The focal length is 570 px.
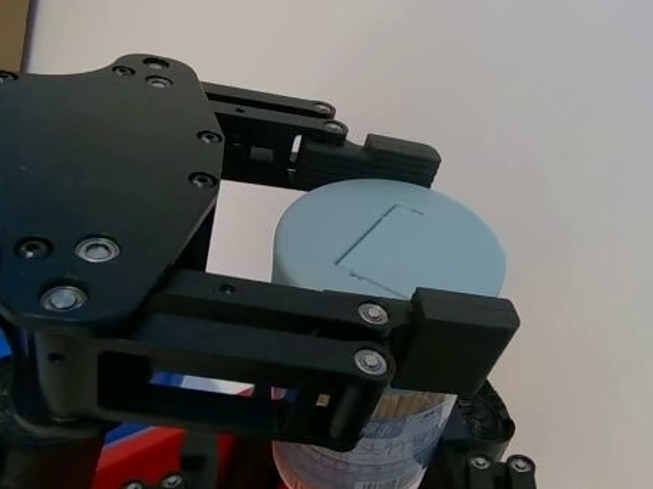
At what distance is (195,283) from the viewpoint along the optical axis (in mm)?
84

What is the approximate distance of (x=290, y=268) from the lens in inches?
4.00

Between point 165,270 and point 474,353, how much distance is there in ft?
0.170

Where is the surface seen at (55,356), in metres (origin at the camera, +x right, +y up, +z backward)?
(-0.039, -0.016, -0.081)

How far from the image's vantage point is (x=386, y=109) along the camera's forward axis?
0.415 meters

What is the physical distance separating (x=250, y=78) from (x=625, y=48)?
0.960ft

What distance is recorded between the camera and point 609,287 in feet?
1.099

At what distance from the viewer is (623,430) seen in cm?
33.8

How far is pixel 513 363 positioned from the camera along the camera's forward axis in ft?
1.234

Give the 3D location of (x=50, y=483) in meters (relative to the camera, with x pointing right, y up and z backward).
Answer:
(-0.087, -0.076, -0.175)

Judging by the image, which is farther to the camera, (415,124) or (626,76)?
(415,124)

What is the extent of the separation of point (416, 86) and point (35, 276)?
1.170 feet

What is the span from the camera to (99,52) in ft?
2.026

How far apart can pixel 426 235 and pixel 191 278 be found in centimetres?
5.1

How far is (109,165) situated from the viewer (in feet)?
0.313

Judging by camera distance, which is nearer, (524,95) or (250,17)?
(524,95)

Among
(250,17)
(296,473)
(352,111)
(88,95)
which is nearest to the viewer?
(88,95)

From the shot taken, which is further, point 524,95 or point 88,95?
point 524,95

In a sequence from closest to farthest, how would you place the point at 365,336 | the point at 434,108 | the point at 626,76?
the point at 365,336, the point at 626,76, the point at 434,108

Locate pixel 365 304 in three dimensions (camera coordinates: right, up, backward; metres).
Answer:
(0.006, -0.010, -0.091)

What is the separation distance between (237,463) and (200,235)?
276 mm

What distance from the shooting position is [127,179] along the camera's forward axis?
0.309 ft

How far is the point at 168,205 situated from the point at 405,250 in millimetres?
46
